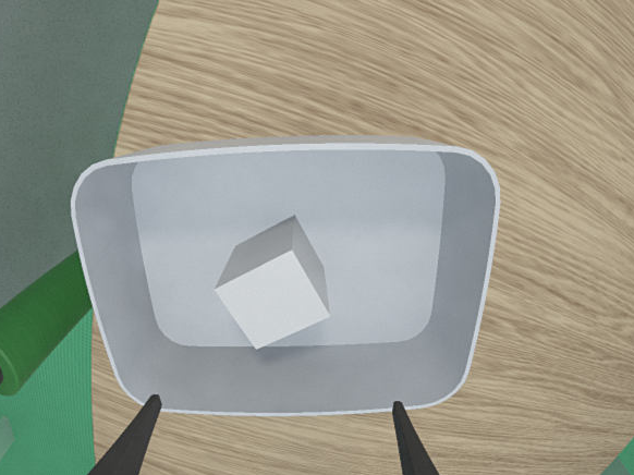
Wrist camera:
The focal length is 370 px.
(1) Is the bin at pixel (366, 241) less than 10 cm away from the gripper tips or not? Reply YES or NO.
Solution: NO
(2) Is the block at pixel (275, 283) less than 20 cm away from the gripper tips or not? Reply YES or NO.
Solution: YES
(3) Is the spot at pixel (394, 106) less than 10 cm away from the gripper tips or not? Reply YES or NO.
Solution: NO
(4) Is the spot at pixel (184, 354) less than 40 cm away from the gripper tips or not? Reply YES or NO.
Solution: YES
